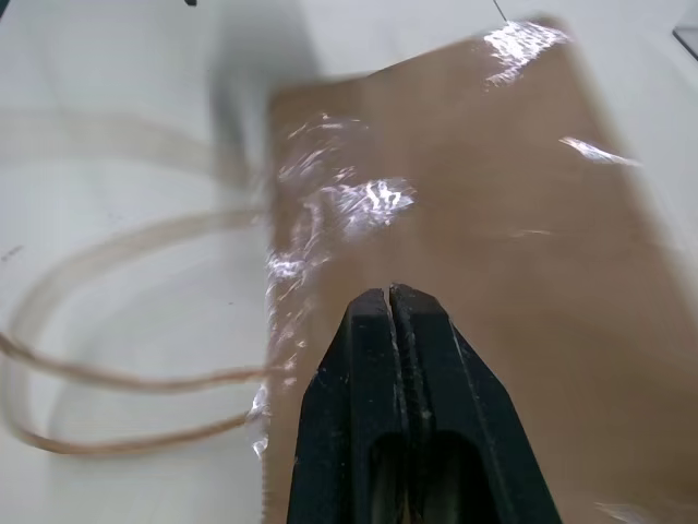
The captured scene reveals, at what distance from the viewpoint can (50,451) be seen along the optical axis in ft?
0.485

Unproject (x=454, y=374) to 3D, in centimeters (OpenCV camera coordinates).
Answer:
(1.6, 1.7, 6.5)

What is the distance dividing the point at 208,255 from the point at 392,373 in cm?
15.1

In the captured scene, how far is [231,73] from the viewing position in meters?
0.275

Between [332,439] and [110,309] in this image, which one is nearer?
[332,439]

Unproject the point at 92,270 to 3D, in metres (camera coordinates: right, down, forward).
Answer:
(-0.111, 0.004, 0.187)

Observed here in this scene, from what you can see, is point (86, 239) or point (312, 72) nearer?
point (86, 239)

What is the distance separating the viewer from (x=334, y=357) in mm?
71

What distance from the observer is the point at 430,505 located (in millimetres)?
63

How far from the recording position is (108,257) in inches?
7.56

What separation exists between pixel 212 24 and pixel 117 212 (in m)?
0.174

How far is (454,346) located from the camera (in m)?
0.069

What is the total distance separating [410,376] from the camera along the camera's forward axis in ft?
0.215

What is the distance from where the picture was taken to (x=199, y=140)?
23.8 cm

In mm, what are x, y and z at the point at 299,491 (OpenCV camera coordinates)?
(-6, 29, 53)

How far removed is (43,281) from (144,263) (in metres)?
0.040

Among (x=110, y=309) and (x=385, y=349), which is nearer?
(x=385, y=349)

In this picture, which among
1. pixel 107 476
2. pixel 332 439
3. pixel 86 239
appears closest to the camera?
pixel 332 439

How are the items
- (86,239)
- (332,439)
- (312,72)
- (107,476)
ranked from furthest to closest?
1. (312,72)
2. (86,239)
3. (107,476)
4. (332,439)

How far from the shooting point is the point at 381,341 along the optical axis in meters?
0.071

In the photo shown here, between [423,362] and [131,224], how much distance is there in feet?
0.594

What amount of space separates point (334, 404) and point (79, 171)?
0.698 feet

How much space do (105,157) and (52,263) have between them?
67 mm
